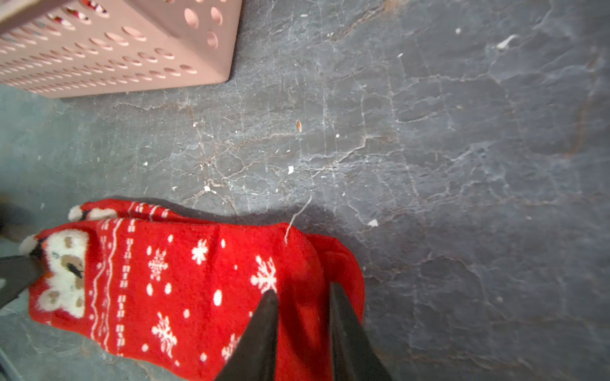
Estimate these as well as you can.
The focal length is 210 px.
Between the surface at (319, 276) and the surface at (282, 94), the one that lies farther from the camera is the surface at (282, 94).
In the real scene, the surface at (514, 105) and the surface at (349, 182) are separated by 7.6 cm, point to point.
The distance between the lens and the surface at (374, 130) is 11.2 cm.
